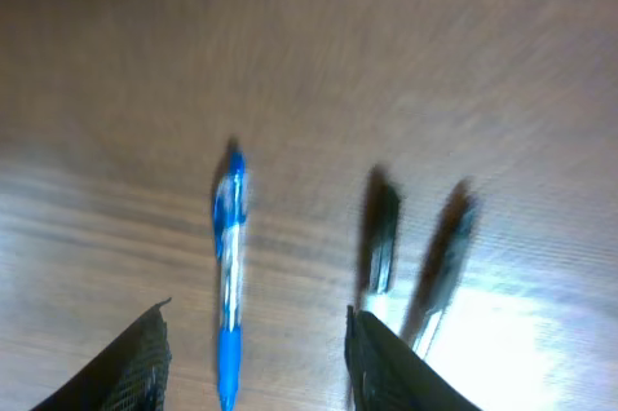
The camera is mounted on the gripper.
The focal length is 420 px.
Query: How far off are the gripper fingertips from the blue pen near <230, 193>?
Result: approx. 109 mm
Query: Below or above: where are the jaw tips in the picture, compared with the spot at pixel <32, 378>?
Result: above
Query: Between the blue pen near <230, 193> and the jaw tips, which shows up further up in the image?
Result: the blue pen near <230, 193>
